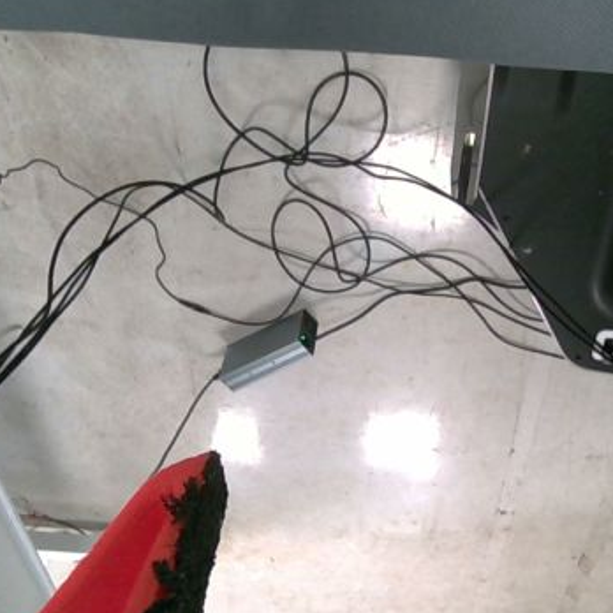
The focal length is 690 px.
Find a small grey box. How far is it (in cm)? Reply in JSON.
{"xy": [286, 342], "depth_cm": 133.7}
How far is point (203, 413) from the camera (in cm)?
160.7
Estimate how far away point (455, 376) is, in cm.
151.2
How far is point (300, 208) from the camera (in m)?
1.242
